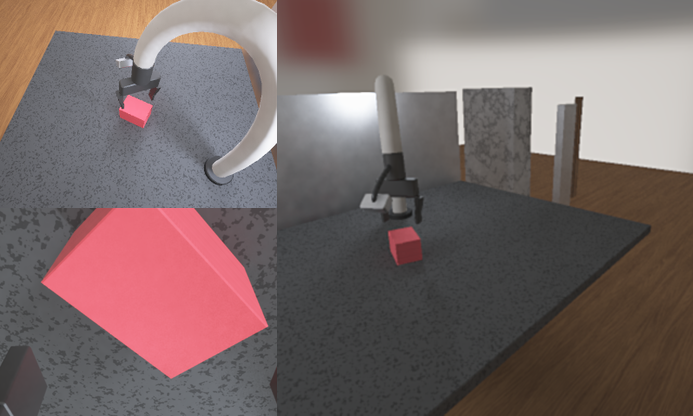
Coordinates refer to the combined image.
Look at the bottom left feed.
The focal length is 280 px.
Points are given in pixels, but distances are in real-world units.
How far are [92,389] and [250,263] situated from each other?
0.203 m

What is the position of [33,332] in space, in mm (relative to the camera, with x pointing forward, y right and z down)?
(256, -93, 18)

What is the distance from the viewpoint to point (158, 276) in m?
0.133

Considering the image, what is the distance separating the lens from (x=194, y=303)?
141mm

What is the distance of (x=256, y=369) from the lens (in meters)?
0.262

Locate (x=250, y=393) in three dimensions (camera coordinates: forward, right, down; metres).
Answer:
(0.285, 0.115, 0.083)

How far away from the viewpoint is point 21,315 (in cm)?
24.4

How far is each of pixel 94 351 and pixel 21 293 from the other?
0.268ft

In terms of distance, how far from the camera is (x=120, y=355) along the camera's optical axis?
0.871ft

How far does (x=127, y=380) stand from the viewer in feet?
0.944

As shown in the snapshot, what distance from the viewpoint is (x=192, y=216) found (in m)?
0.154

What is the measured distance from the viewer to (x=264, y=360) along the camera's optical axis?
9.97 inches
